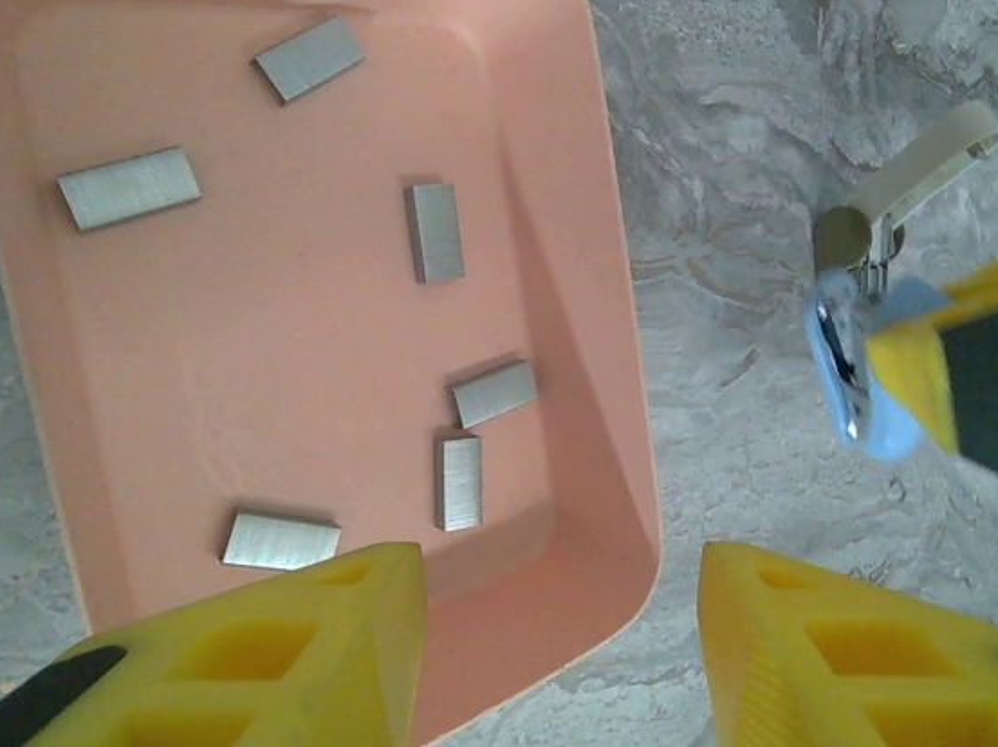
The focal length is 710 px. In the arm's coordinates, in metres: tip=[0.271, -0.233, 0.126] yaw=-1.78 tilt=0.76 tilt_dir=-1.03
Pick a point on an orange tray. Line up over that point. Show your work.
Orange tray: pixel (275, 370)
Spot straight below the gripper: (318, 465)
Offset right in the picture ≈ -0.011 m
Offset up in the picture ≈ 0.024 m
Picture right, in the arm's axes = (cos(yaw), sin(yaw)) = (cos(-1.78), sin(-1.78)) = (-0.208, -0.978)
Picture up, in the arm's axes = (-sin(yaw), cos(yaw)) = (0.978, -0.208)
Move = offset right × picture right + offset up × picture up = -0.011 × (-0.208, -0.978) + 0.024 × (0.978, -0.208) = (0.026, 0.006) m
Target = tip + move = (0.271, -0.233) + (0.026, 0.006) = (0.297, -0.227) m
Distance to move = √(0.026² + 0.006²) = 0.027 m
Already lined up (within 0.02 m)? 0.027 ≥ 0.02, so no
